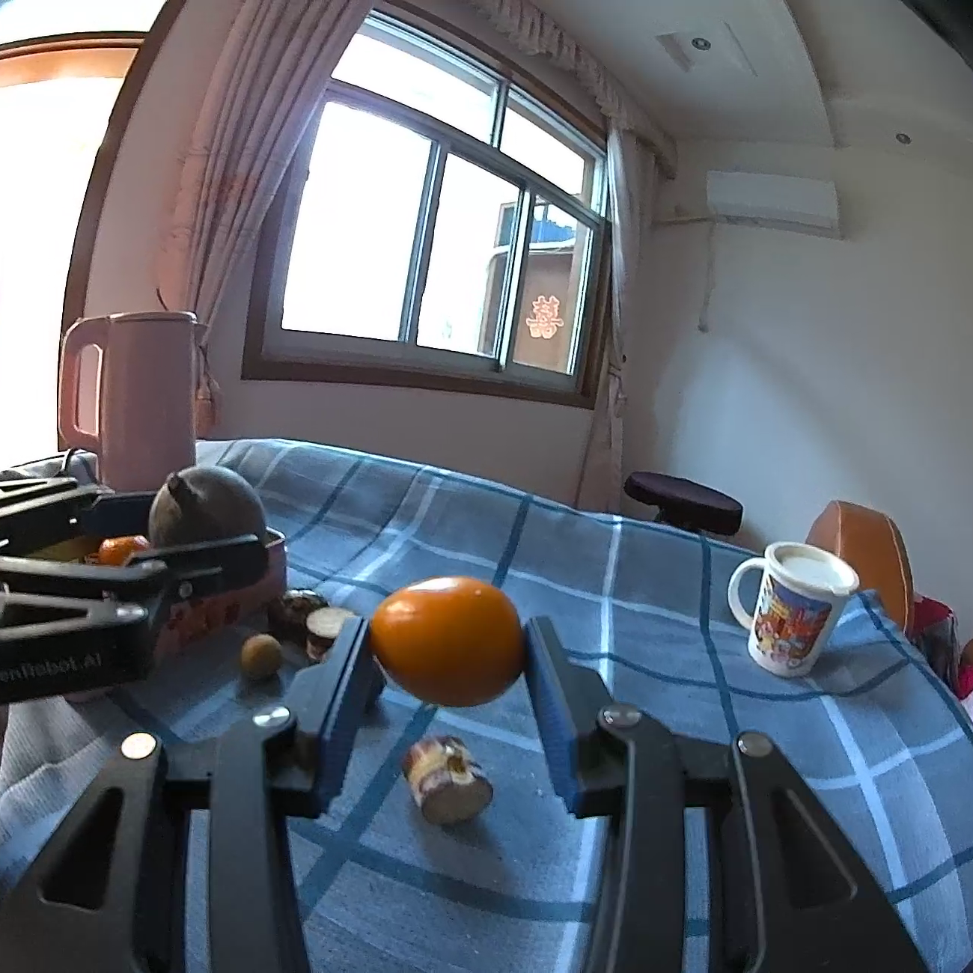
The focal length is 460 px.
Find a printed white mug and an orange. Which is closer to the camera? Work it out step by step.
Printed white mug: at (808, 586), depth ≈ 27.0 cm
Orange: at (447, 640), depth ≈ 10.3 cm
Depths: 10.3 < 27.0
Closer: orange
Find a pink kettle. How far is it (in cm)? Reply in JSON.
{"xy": [139, 393], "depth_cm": 43.6}
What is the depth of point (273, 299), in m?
1.17
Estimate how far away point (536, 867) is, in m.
0.15
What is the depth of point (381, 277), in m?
1.48
